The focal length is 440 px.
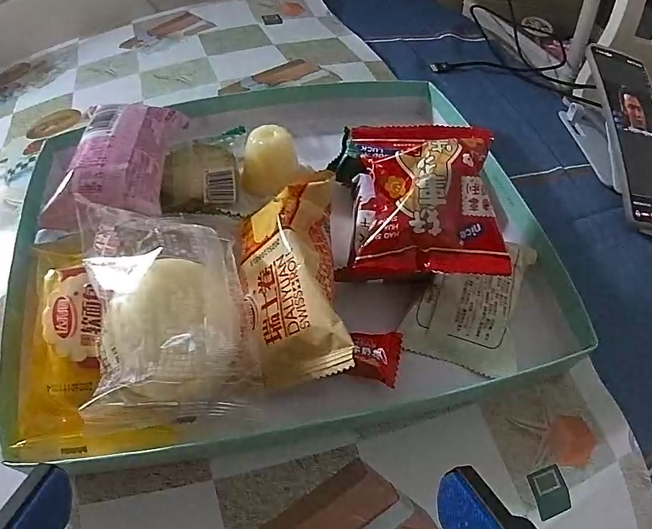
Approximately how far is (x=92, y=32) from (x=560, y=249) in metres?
0.545

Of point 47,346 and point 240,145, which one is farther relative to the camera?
point 240,145

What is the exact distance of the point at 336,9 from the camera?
0.481m

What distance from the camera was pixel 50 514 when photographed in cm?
7.5

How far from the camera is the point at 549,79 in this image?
42.6 cm

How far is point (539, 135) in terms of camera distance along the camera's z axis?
1.168 feet

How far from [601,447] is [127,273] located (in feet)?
0.807

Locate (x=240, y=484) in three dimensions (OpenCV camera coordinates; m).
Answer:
(-0.035, 0.095, 0.173)

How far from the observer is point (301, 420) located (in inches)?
7.48

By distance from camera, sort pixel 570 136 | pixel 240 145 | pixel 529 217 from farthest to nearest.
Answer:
pixel 570 136
pixel 240 145
pixel 529 217

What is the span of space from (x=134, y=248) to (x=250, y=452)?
0.103 meters

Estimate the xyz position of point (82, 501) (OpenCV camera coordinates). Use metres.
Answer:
(-0.109, 0.106, 0.158)

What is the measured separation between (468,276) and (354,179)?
89 mm

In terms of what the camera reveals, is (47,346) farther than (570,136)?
No

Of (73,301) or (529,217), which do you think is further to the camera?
(529,217)

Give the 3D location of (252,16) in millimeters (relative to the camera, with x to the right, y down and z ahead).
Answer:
(-70, -289, 448)

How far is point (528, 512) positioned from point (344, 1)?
56.3 cm

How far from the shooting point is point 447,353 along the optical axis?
8.46 inches

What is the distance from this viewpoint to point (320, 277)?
181mm

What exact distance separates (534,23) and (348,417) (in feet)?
2.291

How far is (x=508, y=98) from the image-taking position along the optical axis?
1.271 feet

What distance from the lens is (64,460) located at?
0.465ft

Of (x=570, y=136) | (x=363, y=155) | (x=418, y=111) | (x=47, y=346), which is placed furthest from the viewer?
(x=570, y=136)
